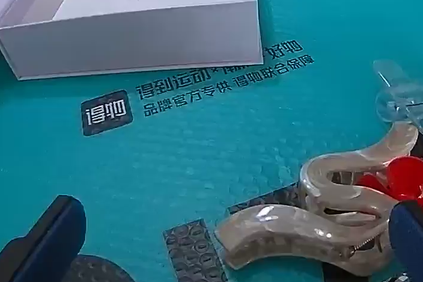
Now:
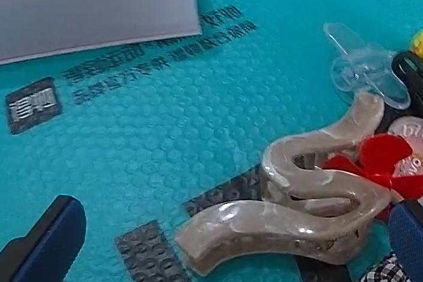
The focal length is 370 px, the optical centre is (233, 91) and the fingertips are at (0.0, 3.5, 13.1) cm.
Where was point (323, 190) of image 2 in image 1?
[350, 203]
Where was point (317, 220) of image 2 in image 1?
[340, 227]
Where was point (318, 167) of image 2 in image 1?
[351, 184]
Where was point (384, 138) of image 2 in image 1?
[408, 159]
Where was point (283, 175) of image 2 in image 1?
[316, 187]
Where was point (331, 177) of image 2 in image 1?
[359, 192]
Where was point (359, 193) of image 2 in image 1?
[380, 208]
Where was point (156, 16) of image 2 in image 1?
[223, 45]
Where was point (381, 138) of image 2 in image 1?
[404, 159]
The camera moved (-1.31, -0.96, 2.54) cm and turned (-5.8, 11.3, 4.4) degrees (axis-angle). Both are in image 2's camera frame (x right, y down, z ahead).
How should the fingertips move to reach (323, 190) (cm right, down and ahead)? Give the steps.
Same point in image 1: (350, 203)
Lens distortion: too large to triangulate
Depth ≈ 15.0 cm
Right of the camera ≈ 3.8 cm
Down from the camera ≈ 4.2 cm
Offset = (right, down, depth) - fingertips = (3.8, 4.2, 15.0) - (0.0, 3.5, 13.1) = (3.8, 0.7, 1.9) cm
Is that point where the fingertips would close? no
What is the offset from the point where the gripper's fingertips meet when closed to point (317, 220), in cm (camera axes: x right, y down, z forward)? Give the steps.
Same point in image 1: (340, 227)
Lens distortion: too large to triangulate
Depth ≈ 14.2 cm
Right of the camera ≈ 3.5 cm
Down from the camera ≈ 5.3 cm
Offset = (right, down, depth) - fingertips = (3.5, 5.3, 14.2) - (0.0, 3.5, 13.1) = (3.5, 1.8, 1.1) cm
Is that point where the fingertips would close? no
